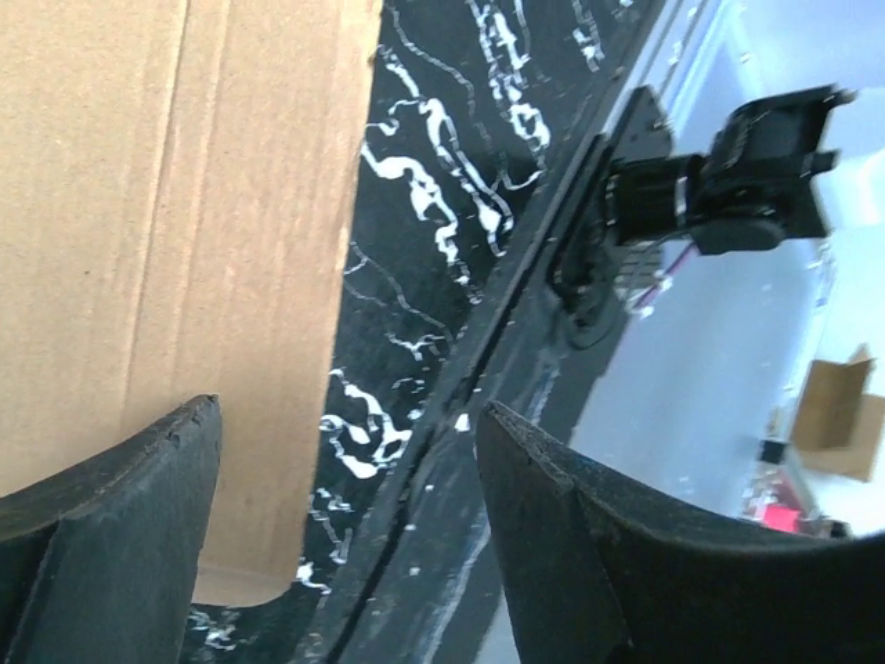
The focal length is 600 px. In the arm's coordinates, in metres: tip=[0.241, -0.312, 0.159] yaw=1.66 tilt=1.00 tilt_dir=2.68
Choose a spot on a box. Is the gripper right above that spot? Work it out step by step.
Box: at (79, 159)
Going straight down, the gripper lands at: (319, 402)
Offset right in the image ≈ -0.049 m
Offset up in the image ≈ 0.063 m
Image right, in the arm's axes = (cos(yaw), sin(yaw)) = (cos(1.66), sin(1.66)) = (-0.089, 0.996)
Image up, in the arm's axes = (-sin(yaw), cos(yaw)) = (-0.996, -0.089)
Move = offset right · image right + offset up · image up = -0.049 · (-0.089, 0.996) + 0.063 · (-0.996, -0.089) = (-0.058, -0.054) m
Target = tip + move = (0.241, -0.312) + (-0.058, -0.054) = (0.183, -0.366) m
Distance to move = √((-0.058)² + (-0.054)²) = 0.079 m
Lined up (within 0.02 m)? 0.079 ≥ 0.02, so no
